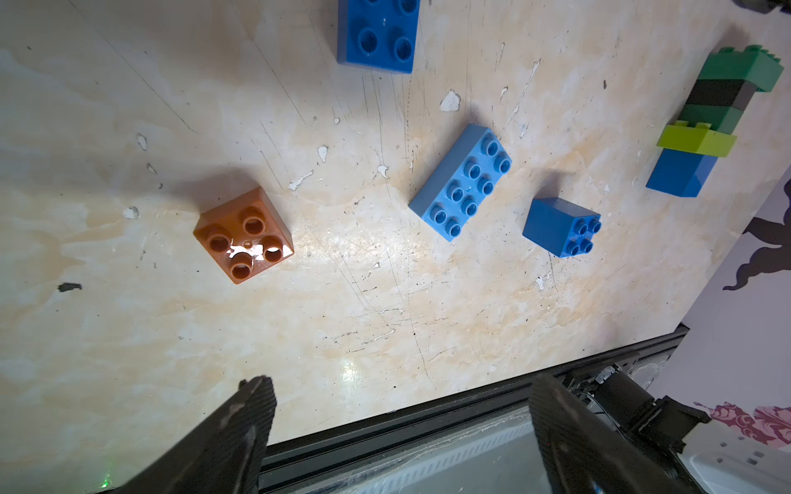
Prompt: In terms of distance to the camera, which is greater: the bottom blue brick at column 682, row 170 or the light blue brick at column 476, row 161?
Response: bottom blue brick

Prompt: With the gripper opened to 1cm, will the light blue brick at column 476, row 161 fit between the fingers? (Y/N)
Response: N

